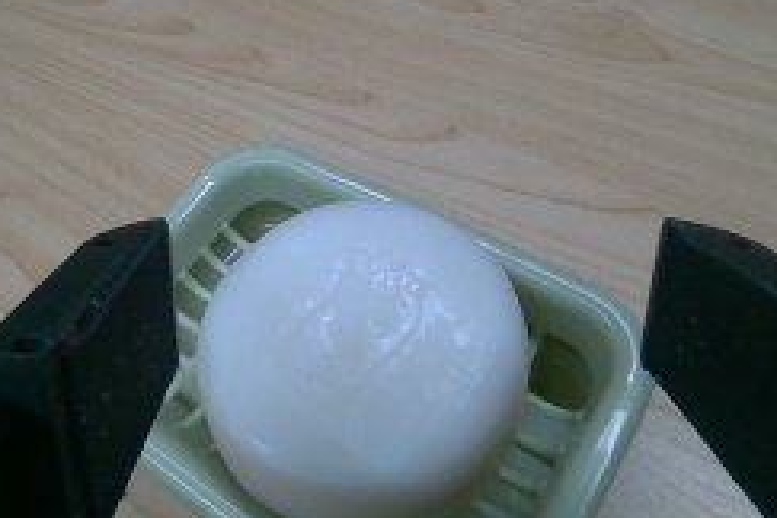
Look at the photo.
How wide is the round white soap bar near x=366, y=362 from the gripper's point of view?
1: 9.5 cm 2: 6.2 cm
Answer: 2
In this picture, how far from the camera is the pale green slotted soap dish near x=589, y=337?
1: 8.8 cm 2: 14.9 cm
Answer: 2
